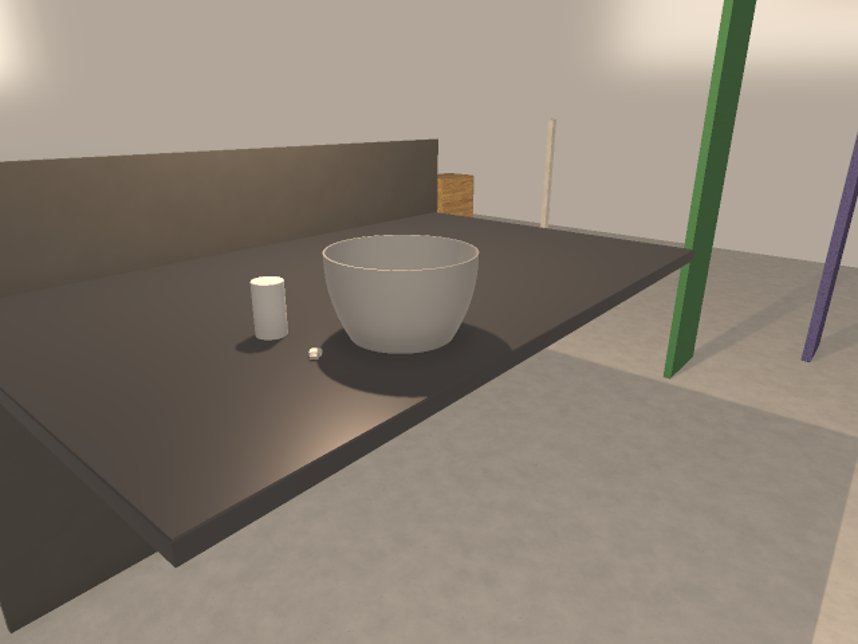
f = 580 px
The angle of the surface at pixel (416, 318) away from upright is 15°.
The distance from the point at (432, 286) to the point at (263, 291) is 10.5 inches.
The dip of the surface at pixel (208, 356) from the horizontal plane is 0°.
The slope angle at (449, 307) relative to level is 77°.
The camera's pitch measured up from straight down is 70°.
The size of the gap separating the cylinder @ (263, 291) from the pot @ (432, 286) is 2.6 inches.
